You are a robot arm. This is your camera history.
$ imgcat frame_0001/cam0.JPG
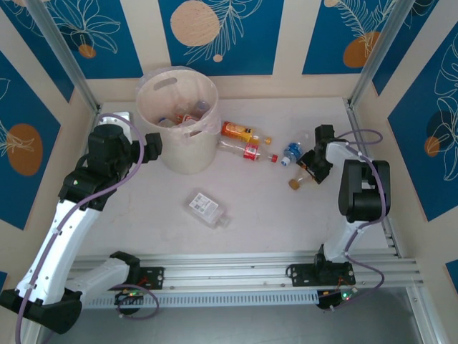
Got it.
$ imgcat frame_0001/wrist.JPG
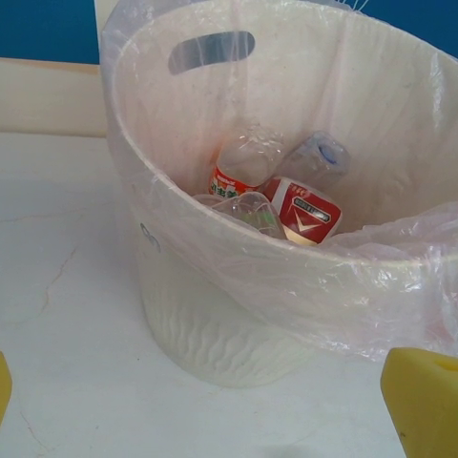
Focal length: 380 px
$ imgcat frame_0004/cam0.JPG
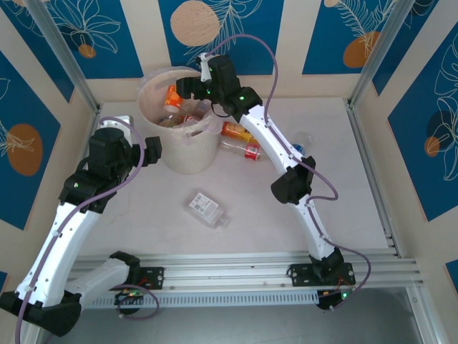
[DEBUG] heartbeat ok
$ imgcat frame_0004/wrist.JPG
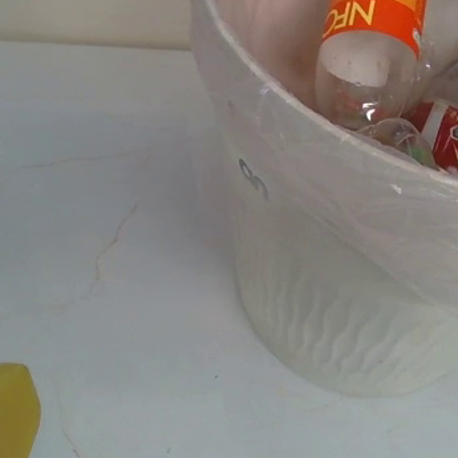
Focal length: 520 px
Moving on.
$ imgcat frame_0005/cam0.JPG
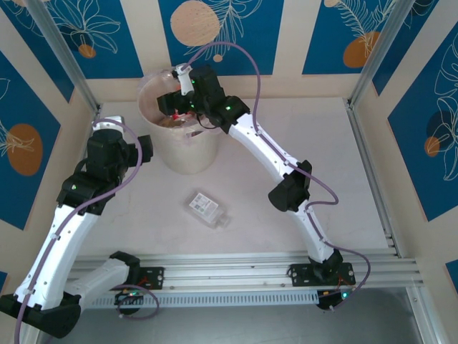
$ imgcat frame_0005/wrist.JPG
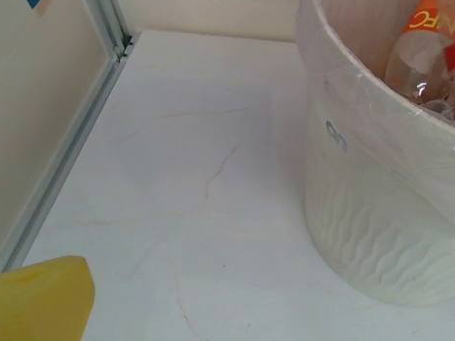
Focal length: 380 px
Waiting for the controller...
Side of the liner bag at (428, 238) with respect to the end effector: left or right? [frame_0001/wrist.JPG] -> Right.
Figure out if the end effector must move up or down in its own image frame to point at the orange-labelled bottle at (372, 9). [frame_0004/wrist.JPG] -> Up.
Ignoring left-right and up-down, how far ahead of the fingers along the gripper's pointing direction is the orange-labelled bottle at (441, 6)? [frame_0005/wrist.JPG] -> 0.240 metres.
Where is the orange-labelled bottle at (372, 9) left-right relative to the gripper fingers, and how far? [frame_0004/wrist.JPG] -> 0.044 metres right.
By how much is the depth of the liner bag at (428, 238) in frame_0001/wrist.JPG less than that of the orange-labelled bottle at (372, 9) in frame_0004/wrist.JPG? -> 0.116 metres.
